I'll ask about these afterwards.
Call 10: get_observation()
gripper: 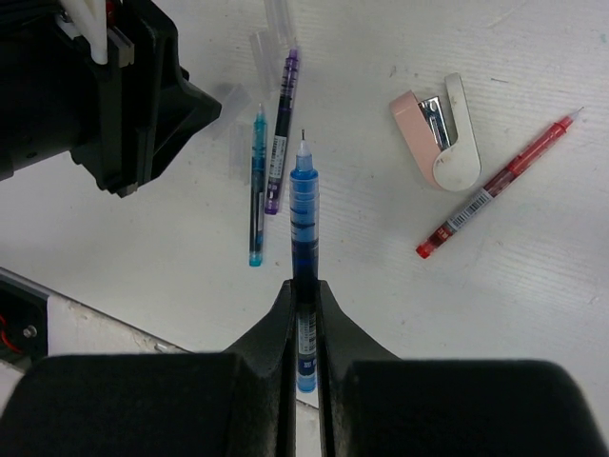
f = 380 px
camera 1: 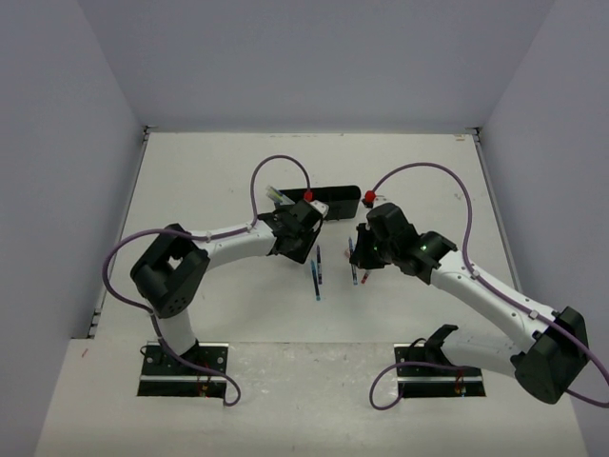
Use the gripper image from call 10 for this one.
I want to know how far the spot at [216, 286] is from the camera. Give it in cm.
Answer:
32.0
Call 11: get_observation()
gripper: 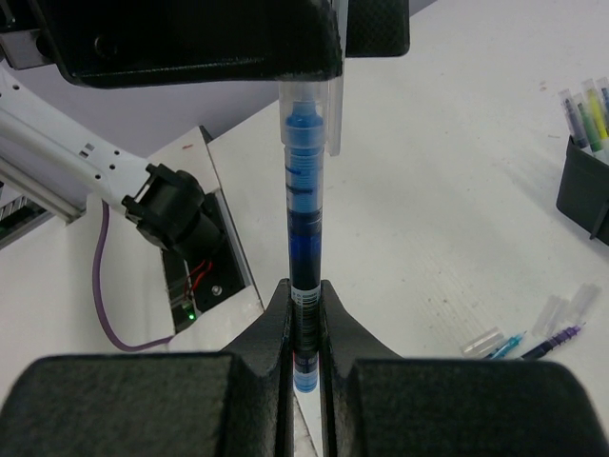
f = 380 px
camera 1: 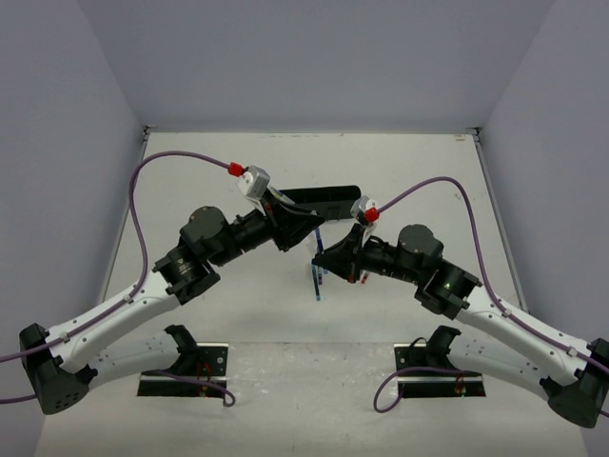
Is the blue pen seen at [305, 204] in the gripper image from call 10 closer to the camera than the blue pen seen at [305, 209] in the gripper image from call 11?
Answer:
No
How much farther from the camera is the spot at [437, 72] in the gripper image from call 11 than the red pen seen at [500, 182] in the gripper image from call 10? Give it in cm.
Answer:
35.0
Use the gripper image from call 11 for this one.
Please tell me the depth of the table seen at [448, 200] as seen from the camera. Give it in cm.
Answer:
45.1
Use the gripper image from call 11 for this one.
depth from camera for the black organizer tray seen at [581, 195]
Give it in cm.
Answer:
34.8
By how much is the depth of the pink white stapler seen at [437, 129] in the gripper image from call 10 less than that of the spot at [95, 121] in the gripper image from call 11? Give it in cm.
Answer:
42.6
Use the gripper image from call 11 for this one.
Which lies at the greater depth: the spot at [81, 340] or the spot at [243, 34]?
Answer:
spot at [81, 340]
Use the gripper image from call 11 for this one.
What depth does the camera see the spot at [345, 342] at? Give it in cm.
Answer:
8.4
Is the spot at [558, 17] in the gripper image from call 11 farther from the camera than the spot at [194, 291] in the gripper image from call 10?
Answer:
Yes
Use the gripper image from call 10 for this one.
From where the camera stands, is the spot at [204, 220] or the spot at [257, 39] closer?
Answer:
spot at [257, 39]
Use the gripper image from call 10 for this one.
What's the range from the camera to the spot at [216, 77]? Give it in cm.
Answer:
27.6
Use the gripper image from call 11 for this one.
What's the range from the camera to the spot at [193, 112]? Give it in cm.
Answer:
70.1
